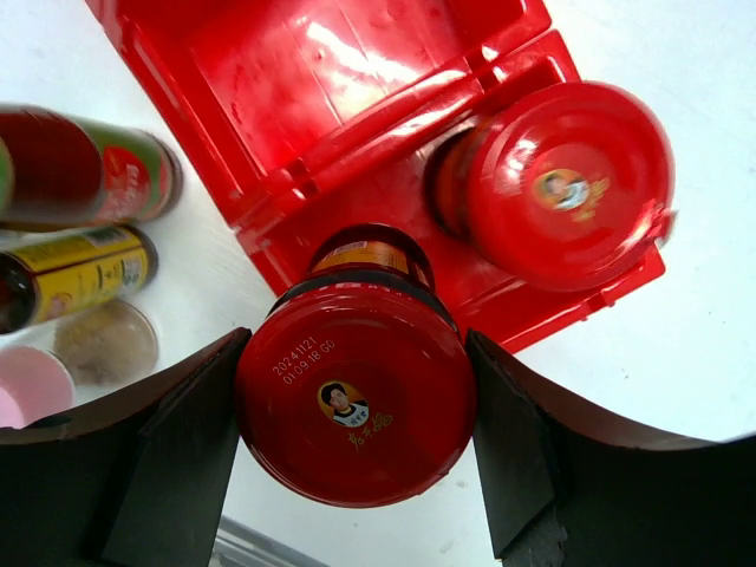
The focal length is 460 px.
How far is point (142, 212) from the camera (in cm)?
25.2
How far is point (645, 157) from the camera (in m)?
0.140
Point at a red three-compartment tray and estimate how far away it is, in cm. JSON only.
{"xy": [308, 109], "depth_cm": 26.9}
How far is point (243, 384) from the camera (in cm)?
11.8
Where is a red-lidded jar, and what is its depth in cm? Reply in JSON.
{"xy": [356, 383], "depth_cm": 11.6}
